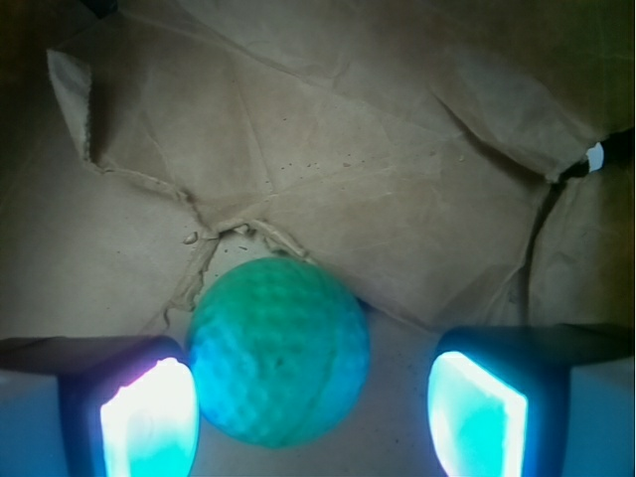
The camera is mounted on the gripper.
The spot at pixel x=123, y=40 lies at roughly 10 cm from the camera.
The image puts the spot at pixel x=124, y=270 at a depth of 10 cm.
The distance between the lens and the spot at pixel x=477, y=285 is 9 cm.
Between the spot at pixel x=414, y=120 and the spot at pixel x=582, y=257, the one closer to the camera is the spot at pixel x=582, y=257.
The range from the camera to the spot at pixel x=106, y=76 is 9 cm.
From where the picture was taken, the spot at pixel x=418, y=131 is about 10 cm away.
